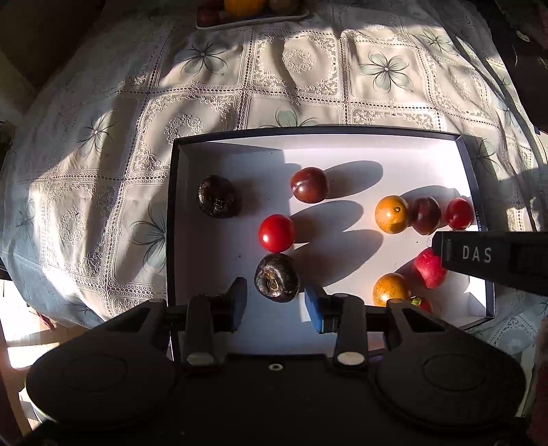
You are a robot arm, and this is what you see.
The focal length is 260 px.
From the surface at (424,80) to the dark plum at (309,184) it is 0.26 m.
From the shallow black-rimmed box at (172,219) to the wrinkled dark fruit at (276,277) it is 0.11 m.
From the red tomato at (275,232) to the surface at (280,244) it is 0.01 m.
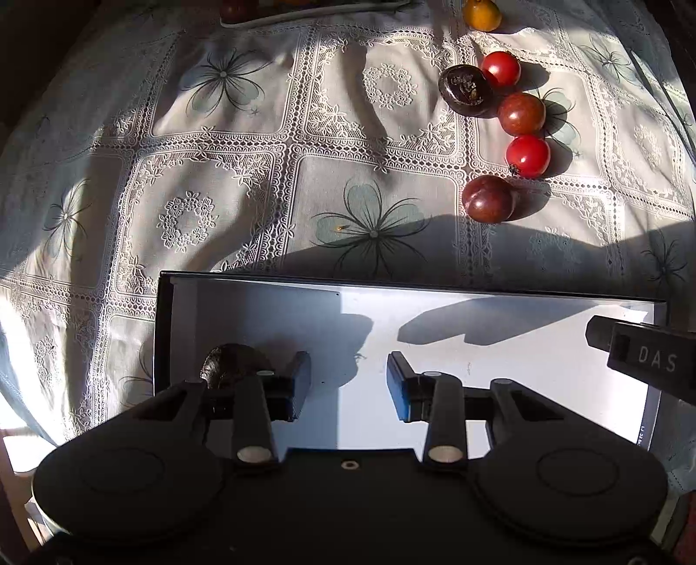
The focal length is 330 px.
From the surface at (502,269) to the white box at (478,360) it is 0.07 m.
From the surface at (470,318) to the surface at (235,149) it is 0.20 m.
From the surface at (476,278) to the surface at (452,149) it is 0.10 m.
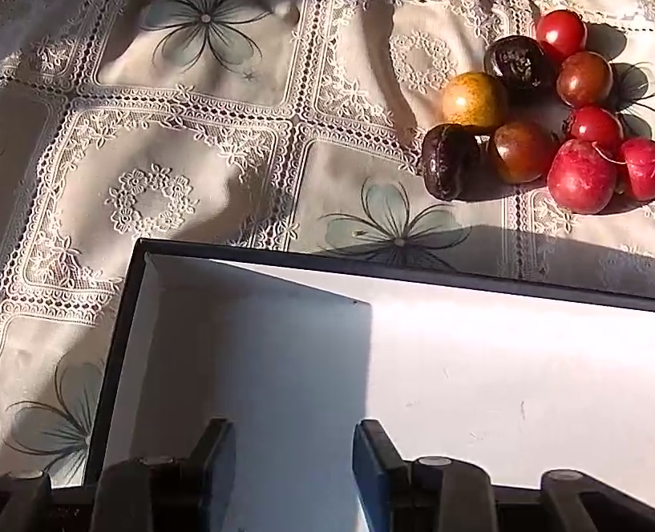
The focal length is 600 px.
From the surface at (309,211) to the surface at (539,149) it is 0.13 m.
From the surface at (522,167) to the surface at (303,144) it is 0.12 m.
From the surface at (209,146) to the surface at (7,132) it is 0.12 m.
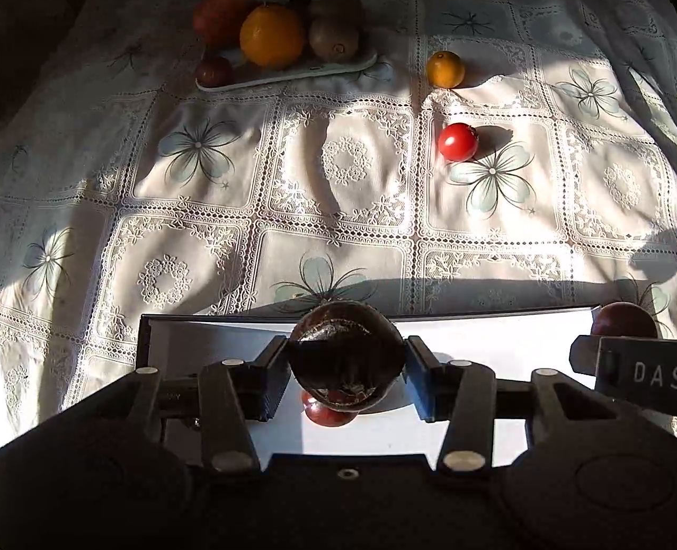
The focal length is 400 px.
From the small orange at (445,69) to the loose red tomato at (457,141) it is 0.08 m.
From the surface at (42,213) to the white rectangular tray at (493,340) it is 0.43 m.
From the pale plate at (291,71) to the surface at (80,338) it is 0.32 m.
